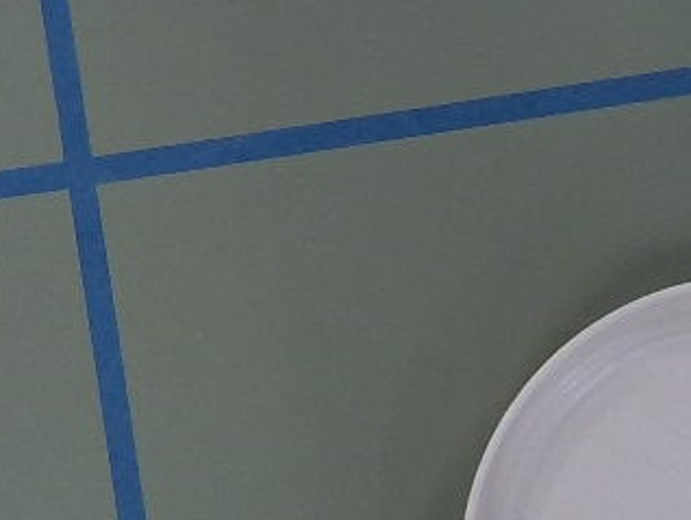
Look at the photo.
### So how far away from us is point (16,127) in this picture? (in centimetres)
~37.4 centimetres

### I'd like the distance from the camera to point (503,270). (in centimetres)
~36.6 centimetres

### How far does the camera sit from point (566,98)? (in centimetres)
~36.6 centimetres

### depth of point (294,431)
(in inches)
~14.5 inches

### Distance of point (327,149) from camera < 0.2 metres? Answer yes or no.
no

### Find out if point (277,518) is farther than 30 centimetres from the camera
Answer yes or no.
yes

